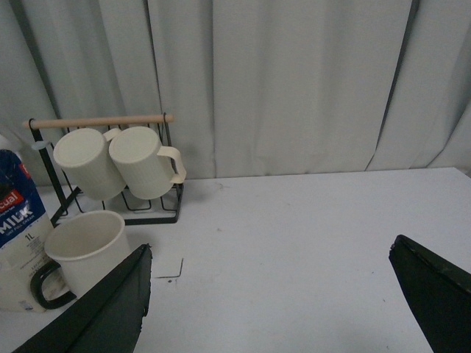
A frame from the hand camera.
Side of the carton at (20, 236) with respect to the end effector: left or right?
left

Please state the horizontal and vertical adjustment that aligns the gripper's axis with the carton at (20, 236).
left 10 inches, down 6 inches

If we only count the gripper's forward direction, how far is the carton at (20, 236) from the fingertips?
about 7 inches

